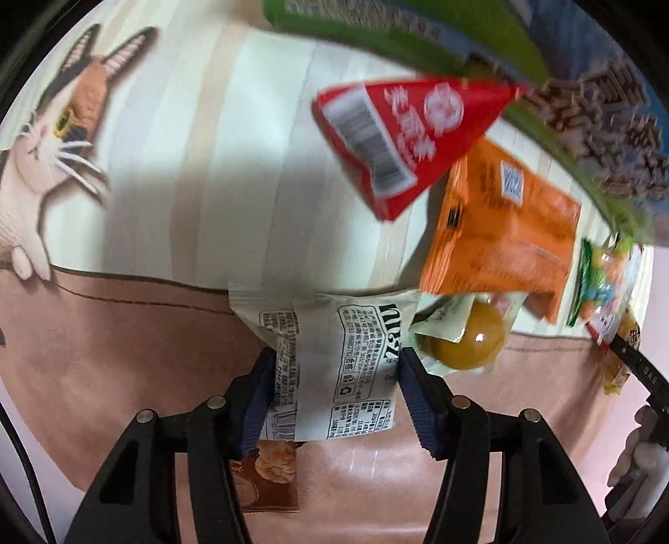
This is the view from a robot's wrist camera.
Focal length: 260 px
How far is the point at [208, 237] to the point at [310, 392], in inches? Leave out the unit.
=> 3
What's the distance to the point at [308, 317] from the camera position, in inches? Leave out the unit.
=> 4
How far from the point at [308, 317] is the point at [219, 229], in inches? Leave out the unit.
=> 2
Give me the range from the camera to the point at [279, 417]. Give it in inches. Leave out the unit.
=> 4
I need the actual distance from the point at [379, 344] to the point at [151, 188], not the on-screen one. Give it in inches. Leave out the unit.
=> 5
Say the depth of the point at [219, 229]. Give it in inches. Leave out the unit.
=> 4
